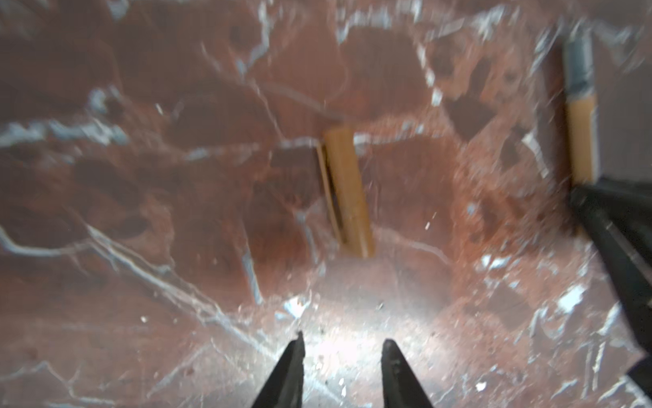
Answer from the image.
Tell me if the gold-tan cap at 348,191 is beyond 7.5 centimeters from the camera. yes
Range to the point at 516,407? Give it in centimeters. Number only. 16.4
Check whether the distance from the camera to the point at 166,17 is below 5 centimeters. no
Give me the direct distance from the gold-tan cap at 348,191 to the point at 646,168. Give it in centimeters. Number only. 20.4
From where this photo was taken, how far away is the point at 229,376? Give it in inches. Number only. 5.2
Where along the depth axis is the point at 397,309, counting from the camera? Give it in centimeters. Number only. 14.4
